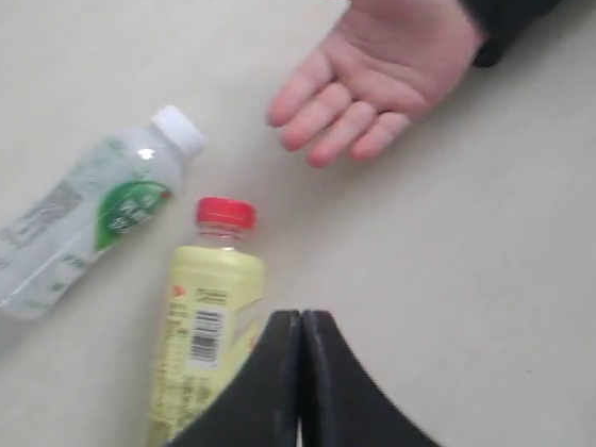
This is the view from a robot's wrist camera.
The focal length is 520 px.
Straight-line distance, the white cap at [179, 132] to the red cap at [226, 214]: three inches.
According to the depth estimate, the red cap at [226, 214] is fourteen inches from the camera.
